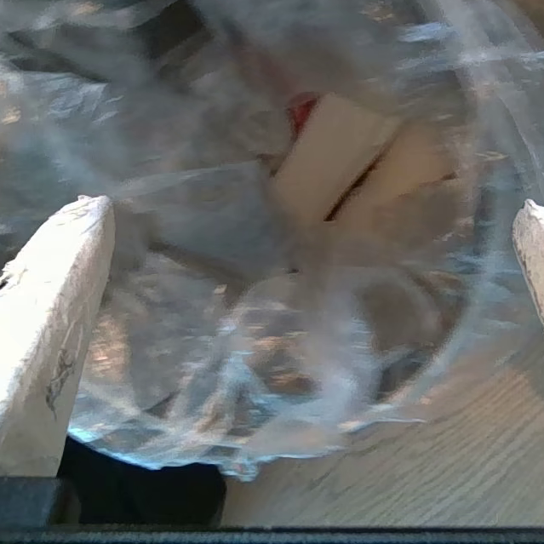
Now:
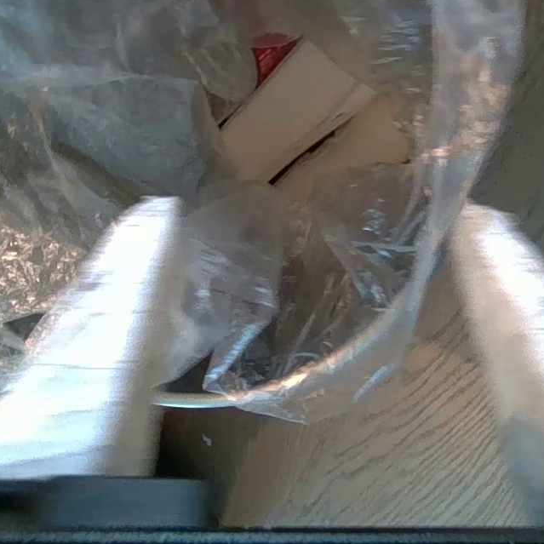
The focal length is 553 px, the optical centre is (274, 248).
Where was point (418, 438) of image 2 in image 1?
[430, 425]
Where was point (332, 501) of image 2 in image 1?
[339, 479]
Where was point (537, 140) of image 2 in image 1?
out of view
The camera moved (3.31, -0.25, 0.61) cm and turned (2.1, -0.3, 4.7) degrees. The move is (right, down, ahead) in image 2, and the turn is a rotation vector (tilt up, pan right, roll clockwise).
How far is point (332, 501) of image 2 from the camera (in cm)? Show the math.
In image 1: (339, 479)
Lens distortion: small
Corrected for the turn = (339, 479) rotated by (-2.1, 0.3, -4.7) degrees = (363, 497)
Disparity in x = 363 - 332 = 31 px
Pixels from centre = 363 - 274 = 89 px
Depth = (focal length · move right - pixels from centre · move ahead) / disparity = (553 · 3.31 - 89 · 0.61) / 31 = (1830.43 - 54.29) / 31 = 1776.14 / 31 = 57.3 cm
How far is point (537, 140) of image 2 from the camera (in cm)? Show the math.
In image 1: out of view, so can't triangulate
Depth by eye ≈ 41.4 cm
